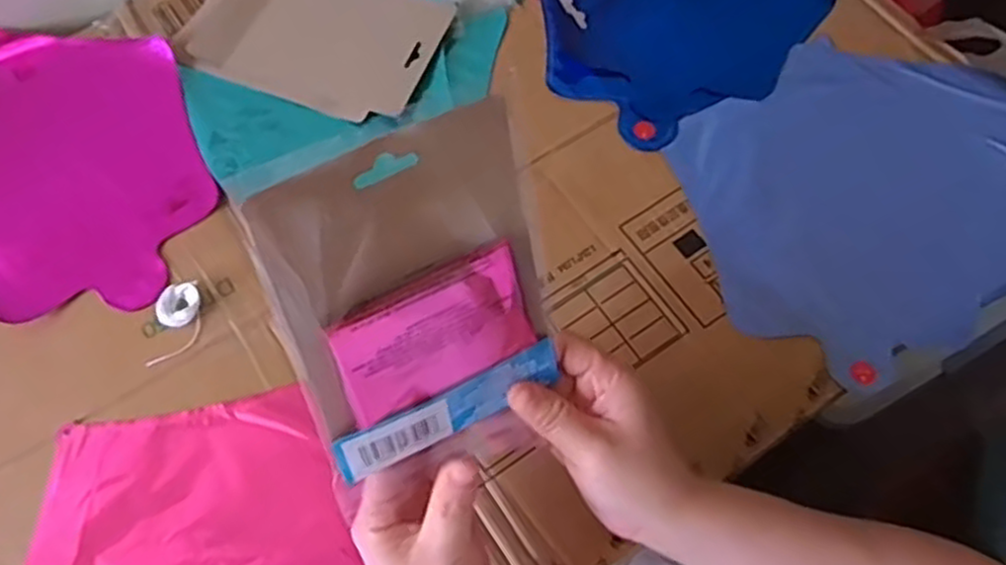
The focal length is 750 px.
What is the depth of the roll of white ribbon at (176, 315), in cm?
47.9
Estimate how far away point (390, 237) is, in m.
0.32
